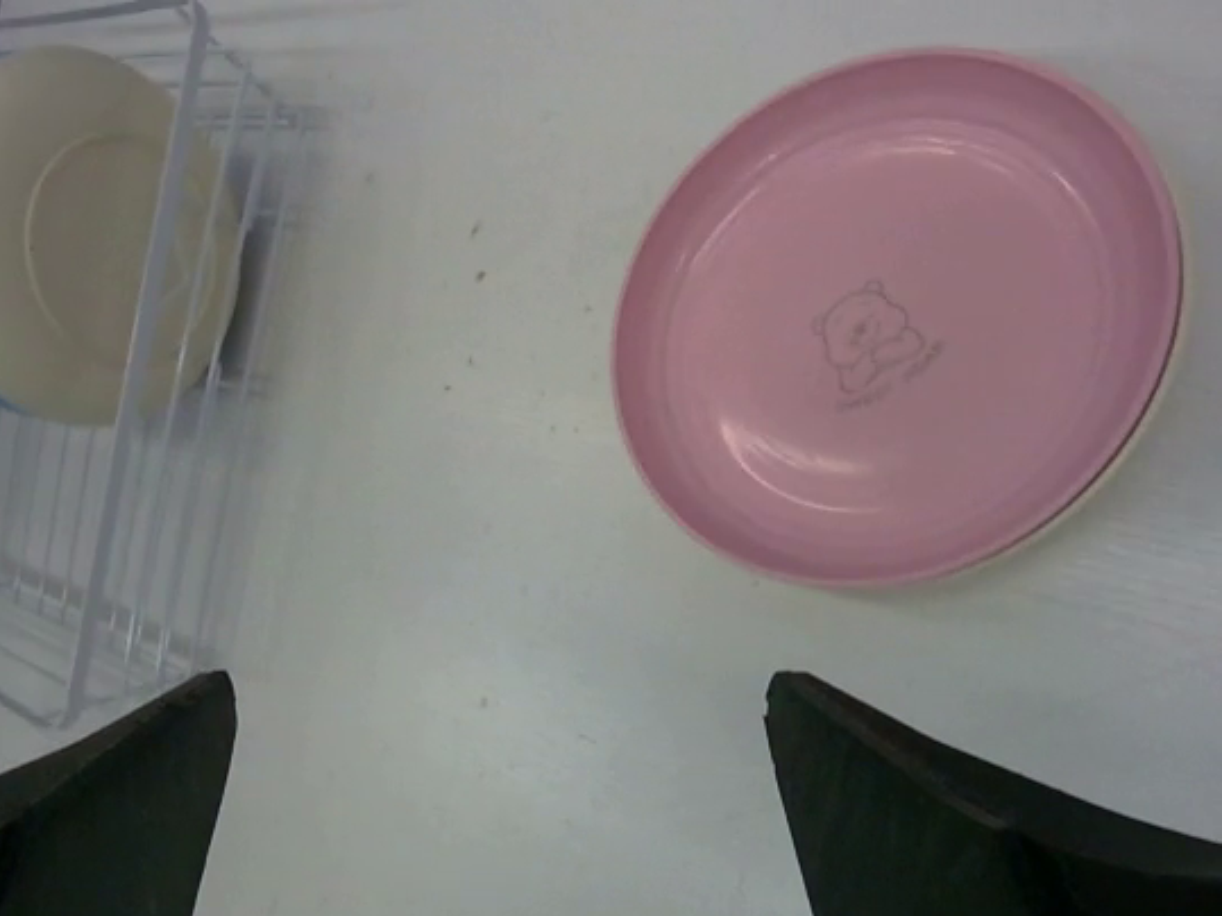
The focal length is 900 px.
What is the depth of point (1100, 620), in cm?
33.8
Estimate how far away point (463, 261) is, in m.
0.497
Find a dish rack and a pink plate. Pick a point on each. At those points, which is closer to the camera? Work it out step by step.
Dish rack: pixel (55, 556), depth ≈ 68.4 cm
Pink plate: pixel (896, 316), depth ≈ 35.1 cm
Compare the depths: 35.1 < 68.4
Closer: pink plate
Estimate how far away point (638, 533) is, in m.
0.438
